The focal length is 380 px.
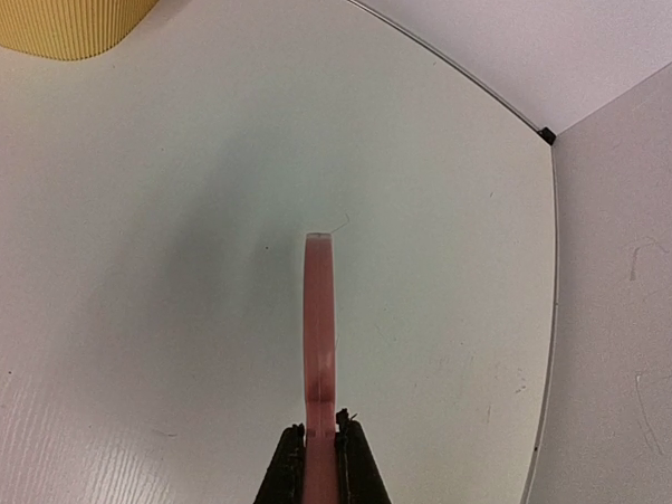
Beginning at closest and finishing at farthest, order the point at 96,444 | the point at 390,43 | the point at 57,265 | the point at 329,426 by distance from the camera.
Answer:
1. the point at 329,426
2. the point at 96,444
3. the point at 57,265
4. the point at 390,43

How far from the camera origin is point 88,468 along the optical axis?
0.198m

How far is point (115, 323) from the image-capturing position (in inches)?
9.42

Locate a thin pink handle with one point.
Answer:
(318,314)

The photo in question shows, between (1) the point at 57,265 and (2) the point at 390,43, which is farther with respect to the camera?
(2) the point at 390,43

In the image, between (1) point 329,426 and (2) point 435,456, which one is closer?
(1) point 329,426

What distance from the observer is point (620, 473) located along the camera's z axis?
28.6cm

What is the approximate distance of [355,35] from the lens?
1.458ft

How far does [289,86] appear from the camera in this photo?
0.370 metres

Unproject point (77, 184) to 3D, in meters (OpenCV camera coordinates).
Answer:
(-0.203, -0.053, 0.252)

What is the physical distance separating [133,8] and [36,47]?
103 mm

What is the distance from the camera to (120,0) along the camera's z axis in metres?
0.251

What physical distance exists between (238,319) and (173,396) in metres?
0.076

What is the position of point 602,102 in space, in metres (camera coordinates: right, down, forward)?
(0.451, -0.248, 0.506)

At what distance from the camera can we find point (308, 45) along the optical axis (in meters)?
0.402

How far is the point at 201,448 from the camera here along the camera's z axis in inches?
9.38

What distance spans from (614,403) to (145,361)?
471mm

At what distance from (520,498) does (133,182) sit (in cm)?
50.8
